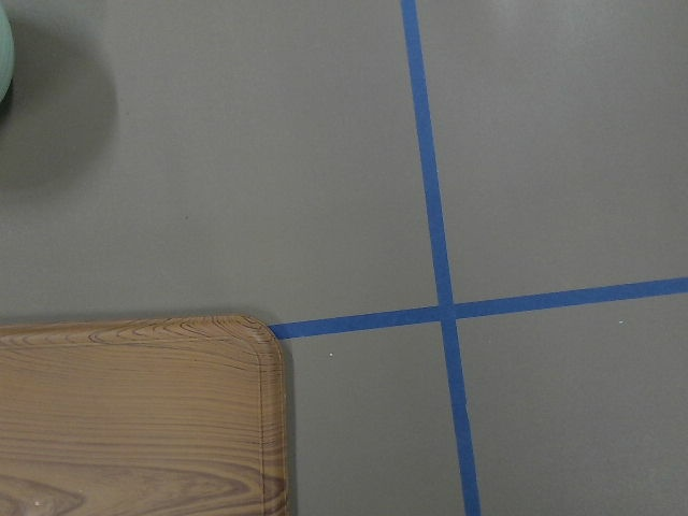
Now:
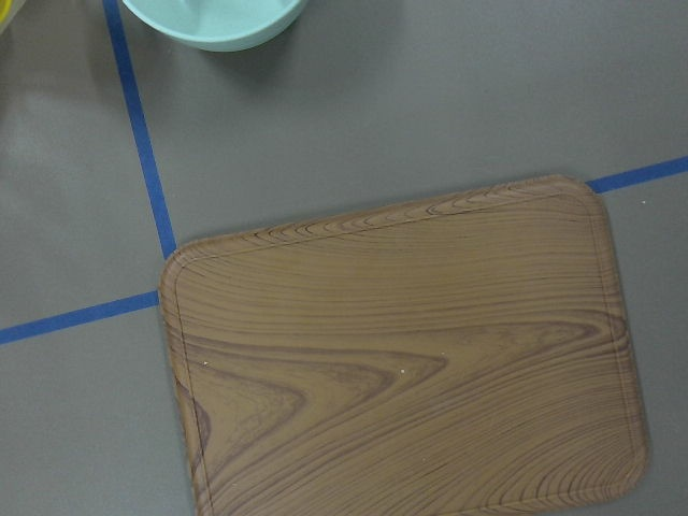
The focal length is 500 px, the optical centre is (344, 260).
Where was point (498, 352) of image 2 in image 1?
[138, 497]
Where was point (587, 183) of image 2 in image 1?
[271, 327]
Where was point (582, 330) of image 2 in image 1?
[230, 486]
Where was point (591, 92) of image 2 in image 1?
[296, 232]
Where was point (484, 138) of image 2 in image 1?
[177, 264]
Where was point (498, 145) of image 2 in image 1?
[190, 274]
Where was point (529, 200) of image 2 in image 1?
[198, 340]
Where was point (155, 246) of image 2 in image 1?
out of view
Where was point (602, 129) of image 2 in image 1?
[301, 272]
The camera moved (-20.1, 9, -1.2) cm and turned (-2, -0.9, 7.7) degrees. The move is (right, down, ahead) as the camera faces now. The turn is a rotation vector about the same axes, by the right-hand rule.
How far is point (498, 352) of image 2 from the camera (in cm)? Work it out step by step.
Same point in image 1: (138, 497)
Lens distortion: small
Corrected for the turn = (138, 497) rotated by (2, 0.9, -7.7) degrees = (182, 499)
Parallax in x = 182 − 498 = -316 px
Pixels from centre = 182 − 344 = -162 px
Depth = (focal length × move right − pixels from centre × move ahead) / parallax = (500 × (-20.1) − (-162) × (-1.2)) / (-316) = (-10050 − 194.4) / (-316) = -10244.4 / (-316) = 32.4 cm
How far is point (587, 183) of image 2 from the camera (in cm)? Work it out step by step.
Same point in image 1: (271, 327)
Lens distortion: small
Corrected for the turn = (271, 327) rotated by (2, 0.9, -7.7) degrees = (288, 318)
Parallax in x = 288 − 587 = -299 px
Pixels from centre = 288 − 344 = -56 px
Depth = (focal length × move right − pixels from centre × move ahead) / parallax = (500 × (-20.1) − (-56) × (-1.2)) / (-299) = (-10050 − 67.2) / (-299) = -10117.2 / (-299) = 33.8 cm
